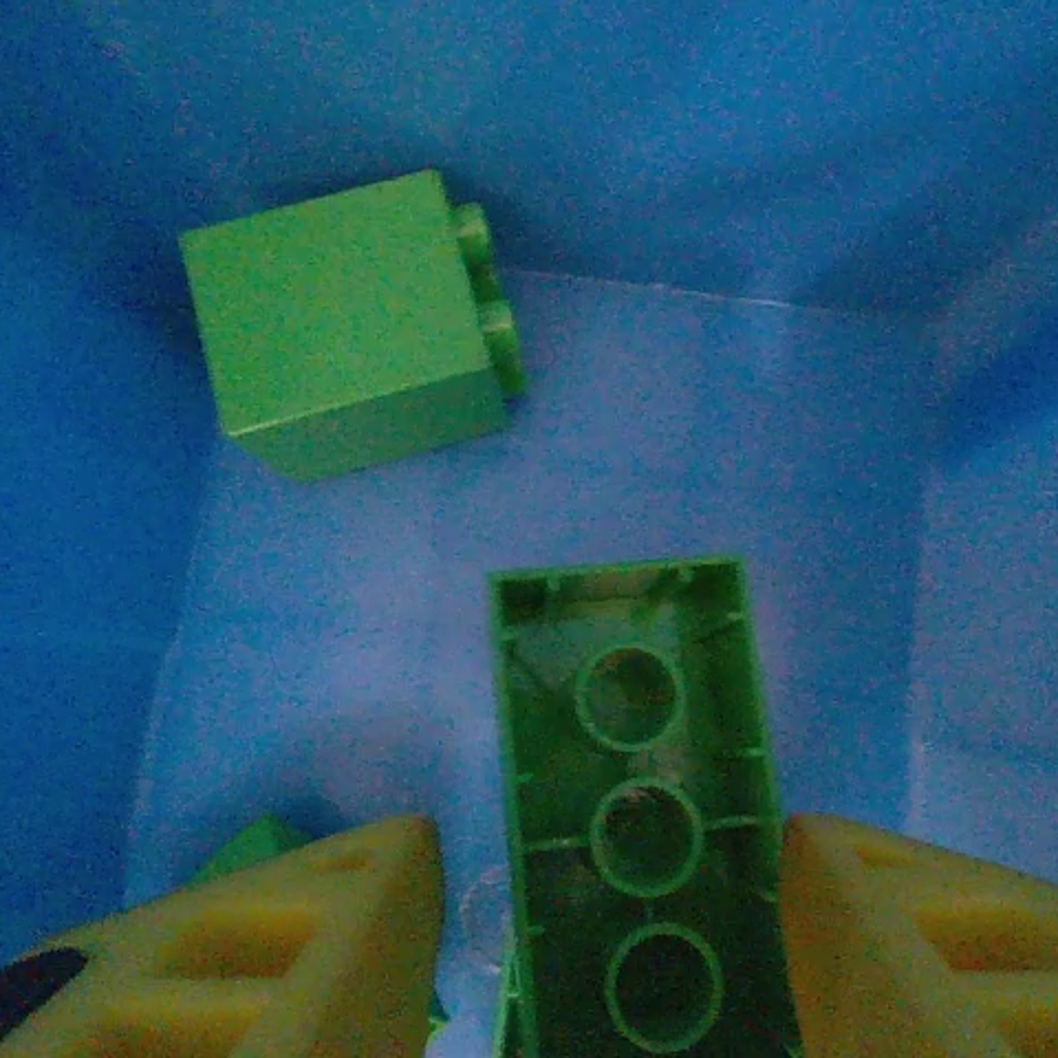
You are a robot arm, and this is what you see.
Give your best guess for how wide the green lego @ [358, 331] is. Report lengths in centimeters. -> roughly 4.5 centimeters
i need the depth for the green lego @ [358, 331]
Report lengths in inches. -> Its depth is about 4.7 inches.
